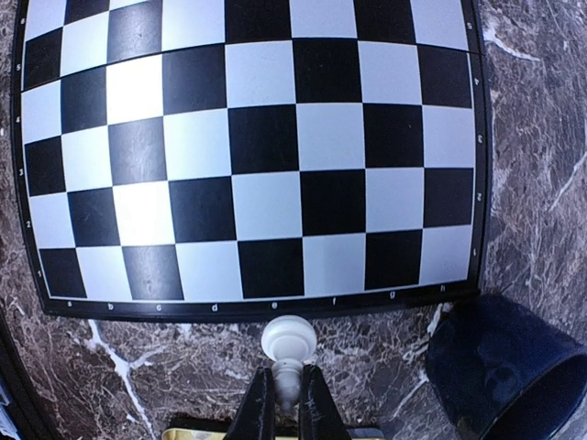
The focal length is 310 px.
Q1. checking depth order, the spot at pixel (205, 124) or the spot at pixel (543, 201) nearer the camera?
A1. spot at pixel (205, 124)

Q2. checking depth order, the spot at pixel (511, 347) or the spot at pixel (514, 181) nearer the camera?
A2. spot at pixel (511, 347)

Q3. Is it more than 0.2 metres from the camera to the spot at pixel (337, 200)? True or false?
A3. False

